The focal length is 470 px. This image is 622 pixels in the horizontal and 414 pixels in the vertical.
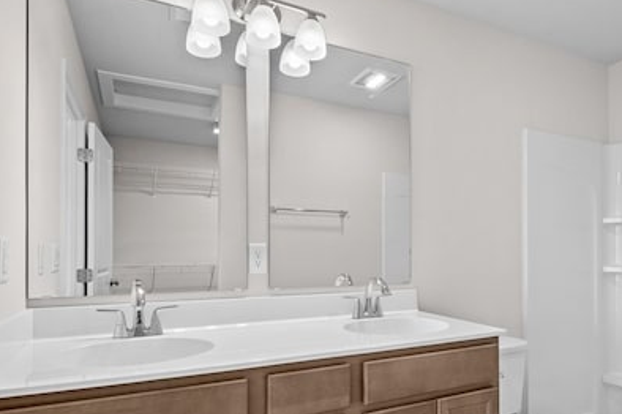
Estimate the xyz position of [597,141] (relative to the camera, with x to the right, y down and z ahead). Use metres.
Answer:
(1.82, -0.41, 2.89)

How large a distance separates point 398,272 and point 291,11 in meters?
1.22

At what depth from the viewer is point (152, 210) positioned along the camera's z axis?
1.74 m

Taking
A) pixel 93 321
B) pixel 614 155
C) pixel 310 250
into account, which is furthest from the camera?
pixel 614 155

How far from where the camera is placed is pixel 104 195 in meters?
1.69

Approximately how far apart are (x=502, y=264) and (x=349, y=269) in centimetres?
96

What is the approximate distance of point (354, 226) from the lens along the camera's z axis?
6.78 feet

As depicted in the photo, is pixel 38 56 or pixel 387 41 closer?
pixel 38 56

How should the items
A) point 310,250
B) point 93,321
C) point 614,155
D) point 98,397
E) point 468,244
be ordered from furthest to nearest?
point 614,155 → point 468,244 → point 310,250 → point 93,321 → point 98,397

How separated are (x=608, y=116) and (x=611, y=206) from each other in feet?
1.94

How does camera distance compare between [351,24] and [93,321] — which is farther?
[351,24]

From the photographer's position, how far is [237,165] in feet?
6.20

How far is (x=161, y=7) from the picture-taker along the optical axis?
179 cm

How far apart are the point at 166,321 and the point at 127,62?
93cm

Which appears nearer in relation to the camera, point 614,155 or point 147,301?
point 147,301

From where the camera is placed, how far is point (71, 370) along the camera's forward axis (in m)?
1.14

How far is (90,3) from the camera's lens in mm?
1721

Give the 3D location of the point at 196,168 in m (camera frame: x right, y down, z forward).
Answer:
(-0.43, -0.14, 1.81)

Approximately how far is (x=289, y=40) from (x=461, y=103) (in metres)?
0.96

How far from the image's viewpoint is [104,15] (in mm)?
1734

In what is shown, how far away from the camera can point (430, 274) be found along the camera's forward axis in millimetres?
2202

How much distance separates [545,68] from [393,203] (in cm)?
139

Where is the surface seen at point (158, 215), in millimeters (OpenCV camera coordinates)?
(-551, 38, 1744)
